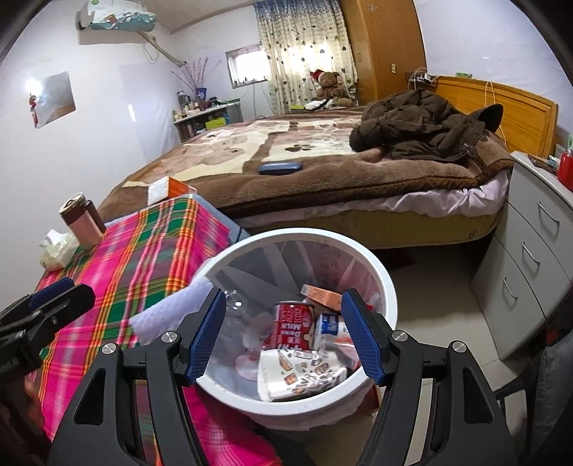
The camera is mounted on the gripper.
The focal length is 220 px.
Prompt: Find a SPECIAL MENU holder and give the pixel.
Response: Not in view

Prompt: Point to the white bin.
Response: <388, 286>

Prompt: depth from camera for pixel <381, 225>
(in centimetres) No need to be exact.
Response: 57 centimetres

